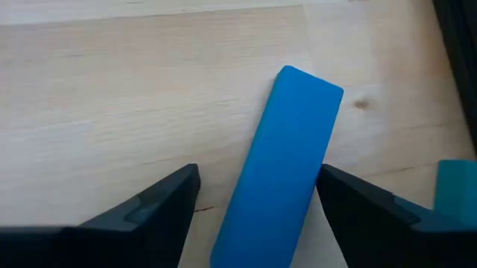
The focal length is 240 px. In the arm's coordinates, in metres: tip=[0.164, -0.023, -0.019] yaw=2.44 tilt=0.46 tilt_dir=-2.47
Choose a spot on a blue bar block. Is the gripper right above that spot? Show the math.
Blue bar block: at (287, 160)
Spot straight below the gripper: (262, 175)
Error right in the image ≈ 0.008 m
Error up in the image ≈ 0.007 m
Image right, in the arm's axes = (cos(yaw), sin(yaw)) = (cos(2.44), sin(2.44)) = (-0.764, 0.645)
Image up, in the arm's axes = (-sin(yaw), cos(yaw)) = (-0.645, -0.764)
Move = error right · image right + error up · image up = 0.008 · (-0.764, 0.645) + 0.007 · (-0.645, -0.764) = (-0.011, 0.000) m
Target = tip + move = (0.164, -0.023) + (-0.011, 0.000) = (0.153, -0.023) m
Length of the move = √((-0.011)² + 0.000²) = 0.011 m
Lined up (within 0.02 m)? 0.011 < 0.02, so yes
